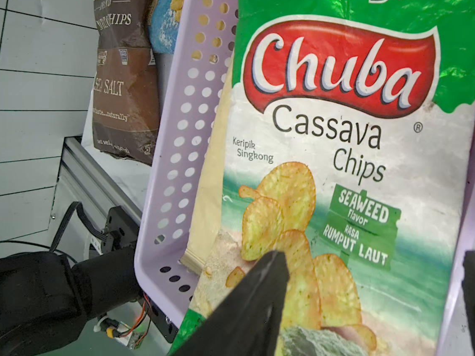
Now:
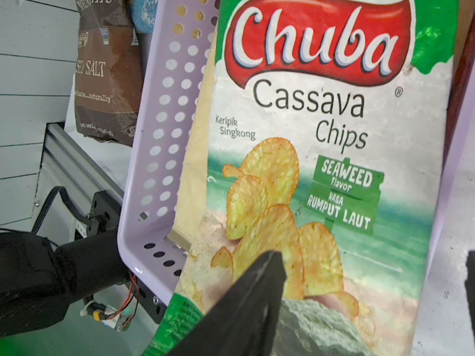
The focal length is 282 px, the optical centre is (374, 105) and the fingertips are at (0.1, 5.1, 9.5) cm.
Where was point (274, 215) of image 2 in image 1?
[290, 241]
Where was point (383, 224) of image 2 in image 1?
[401, 261]
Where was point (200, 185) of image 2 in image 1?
[215, 210]
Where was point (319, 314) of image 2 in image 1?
[337, 344]
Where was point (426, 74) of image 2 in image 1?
[448, 113]
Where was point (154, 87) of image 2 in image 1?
[173, 111]
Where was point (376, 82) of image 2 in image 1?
[394, 115]
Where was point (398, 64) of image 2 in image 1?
[419, 99]
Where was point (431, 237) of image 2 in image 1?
[451, 279]
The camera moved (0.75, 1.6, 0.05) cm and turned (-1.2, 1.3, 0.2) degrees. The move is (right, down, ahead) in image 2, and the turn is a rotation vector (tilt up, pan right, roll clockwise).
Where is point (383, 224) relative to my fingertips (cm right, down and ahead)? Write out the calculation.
Same point in image 1: (401, 261)
Lens distortion: small, but non-square pixels can throw off triangulation
Depth ≈ 15.6 cm
Right of the camera ≈ 0.5 cm
Down from the camera ≈ 6.1 cm
Offset = (right, down, depth) - fingertips = (0.5, 6.1, 15.6) - (0.1, 5.1, 9.5) = (0.4, 1.0, 6.1) cm
Would the fingertips close on that exact spot? no
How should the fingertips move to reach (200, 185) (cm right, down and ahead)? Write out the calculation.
Same point in image 1: (215, 210)
Lens distortion: small, but non-square pixels can throw off triangulation
Depth ≈ 23.4 cm
Right of the camera ≈ -14.4 cm
Down from the camera ≈ 6.2 cm
Offset = (right, down, depth) - fingertips = (-14.4, 6.2, 23.4) - (0.1, 5.1, 9.5) = (-14.5, 1.1, 13.9) cm
Would the fingertips close on that exact spot? no
